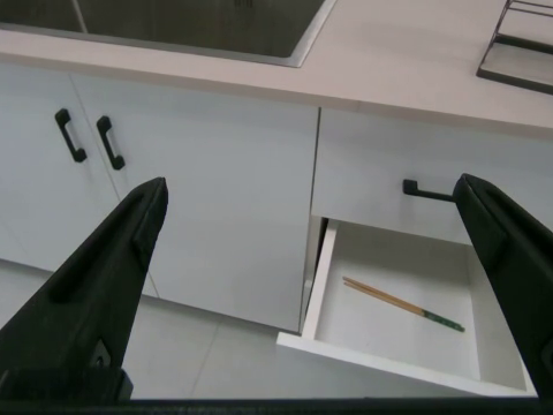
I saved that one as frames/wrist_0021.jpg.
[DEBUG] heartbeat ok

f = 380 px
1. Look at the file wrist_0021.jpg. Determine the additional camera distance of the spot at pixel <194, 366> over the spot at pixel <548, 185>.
0.478 m
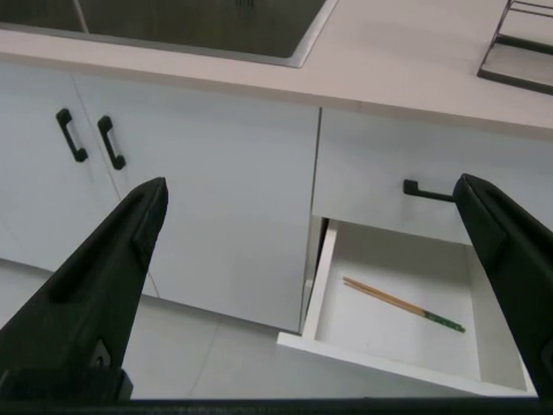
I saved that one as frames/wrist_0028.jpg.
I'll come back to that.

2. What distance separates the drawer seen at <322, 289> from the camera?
0.605 m
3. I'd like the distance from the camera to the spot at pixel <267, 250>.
0.757 m
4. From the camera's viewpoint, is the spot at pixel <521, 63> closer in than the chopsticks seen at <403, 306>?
Yes
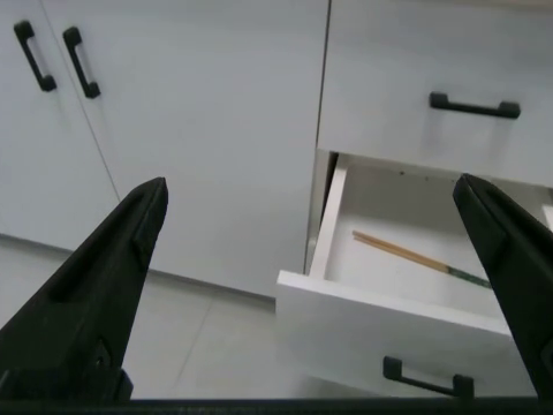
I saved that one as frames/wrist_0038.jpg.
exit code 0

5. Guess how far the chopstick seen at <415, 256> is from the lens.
0.638 m
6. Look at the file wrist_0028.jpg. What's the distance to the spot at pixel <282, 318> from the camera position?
0.914 m
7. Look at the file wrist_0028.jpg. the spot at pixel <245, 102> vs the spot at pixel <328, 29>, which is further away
The spot at pixel <328, 29>
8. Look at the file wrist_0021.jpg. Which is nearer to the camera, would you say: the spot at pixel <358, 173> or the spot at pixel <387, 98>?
The spot at pixel <387, 98>
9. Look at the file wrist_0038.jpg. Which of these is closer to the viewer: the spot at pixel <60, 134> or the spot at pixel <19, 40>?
The spot at pixel <19, 40>
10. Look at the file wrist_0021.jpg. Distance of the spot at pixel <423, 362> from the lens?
0.661 m
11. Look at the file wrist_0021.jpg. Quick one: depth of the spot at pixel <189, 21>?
0.952 m
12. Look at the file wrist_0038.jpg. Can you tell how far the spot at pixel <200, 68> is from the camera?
0.528 m
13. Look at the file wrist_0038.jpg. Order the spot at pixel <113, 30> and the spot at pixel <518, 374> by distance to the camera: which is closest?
The spot at pixel <518, 374>
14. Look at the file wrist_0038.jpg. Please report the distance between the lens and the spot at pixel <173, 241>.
0.808 m
